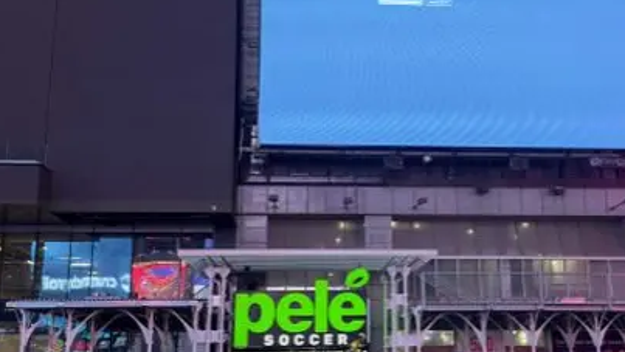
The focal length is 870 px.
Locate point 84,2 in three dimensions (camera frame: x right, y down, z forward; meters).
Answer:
(-7.65, -5.85, 30.01)

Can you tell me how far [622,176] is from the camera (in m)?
30.4

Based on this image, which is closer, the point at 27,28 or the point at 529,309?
the point at 529,309

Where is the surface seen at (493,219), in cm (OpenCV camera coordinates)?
(637, 152, 3002)

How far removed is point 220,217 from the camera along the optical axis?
28715mm

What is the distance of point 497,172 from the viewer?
99.0 ft

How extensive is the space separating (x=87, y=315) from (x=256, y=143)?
315 inches

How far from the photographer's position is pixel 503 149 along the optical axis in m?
29.4

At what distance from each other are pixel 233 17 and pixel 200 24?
3.69 ft

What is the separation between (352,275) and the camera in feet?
79.1

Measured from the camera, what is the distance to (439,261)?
92.3ft

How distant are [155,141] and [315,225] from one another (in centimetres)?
600

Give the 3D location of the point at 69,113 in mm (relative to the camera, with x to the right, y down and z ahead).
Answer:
(-7926, -2018, 29025)

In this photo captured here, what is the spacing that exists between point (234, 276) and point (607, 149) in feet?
44.0

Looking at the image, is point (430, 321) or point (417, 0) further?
point (417, 0)

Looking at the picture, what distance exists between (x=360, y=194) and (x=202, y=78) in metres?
6.60

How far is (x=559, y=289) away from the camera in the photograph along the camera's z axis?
92.6 ft

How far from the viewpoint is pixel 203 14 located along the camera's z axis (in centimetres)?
3011

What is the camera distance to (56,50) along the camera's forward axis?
96.8 ft

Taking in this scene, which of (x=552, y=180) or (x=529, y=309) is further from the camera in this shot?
(x=552, y=180)

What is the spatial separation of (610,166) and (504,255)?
507 cm
